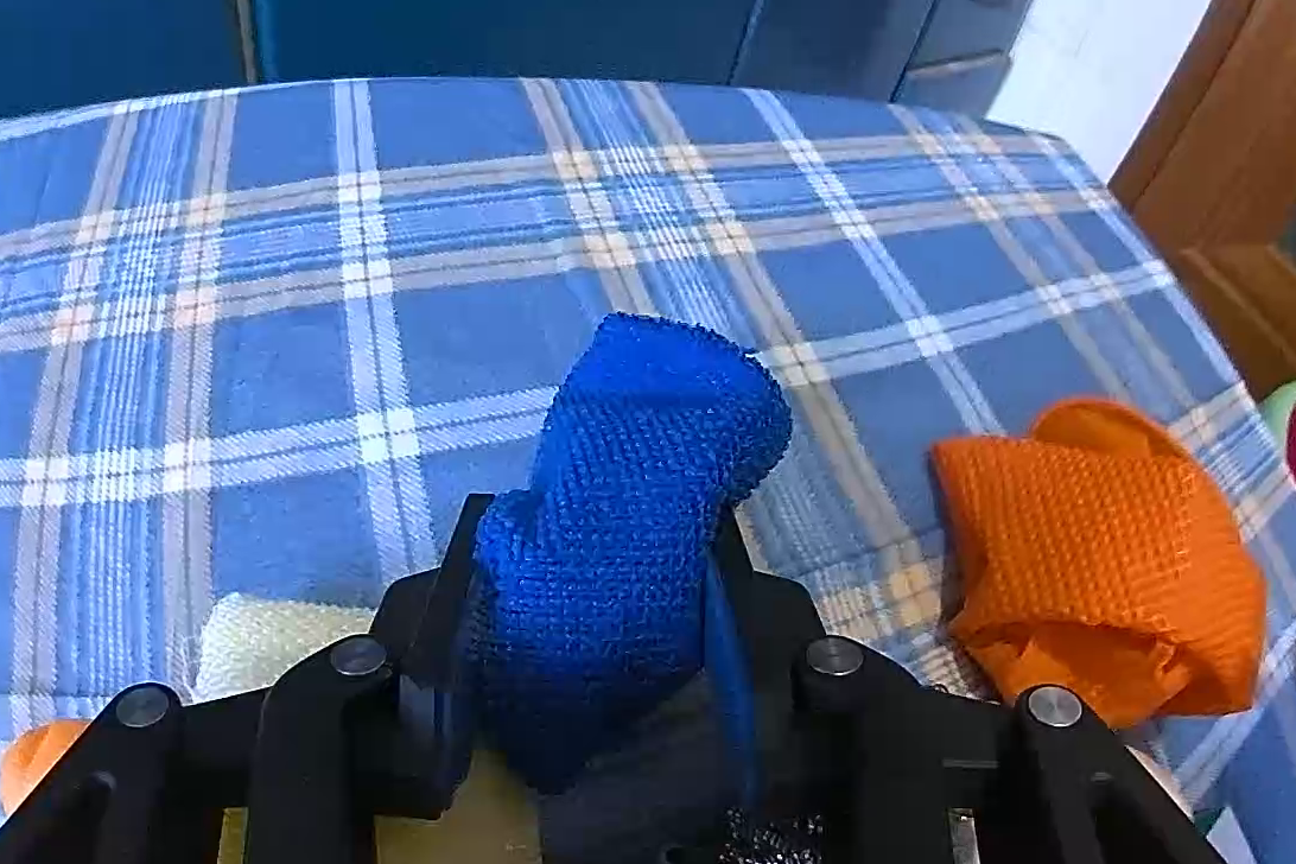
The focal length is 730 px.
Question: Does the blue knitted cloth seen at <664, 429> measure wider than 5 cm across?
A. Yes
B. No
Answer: B.

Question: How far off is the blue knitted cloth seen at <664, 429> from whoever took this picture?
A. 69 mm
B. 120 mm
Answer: B.

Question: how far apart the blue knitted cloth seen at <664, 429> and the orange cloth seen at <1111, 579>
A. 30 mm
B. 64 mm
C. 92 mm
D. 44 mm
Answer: C.

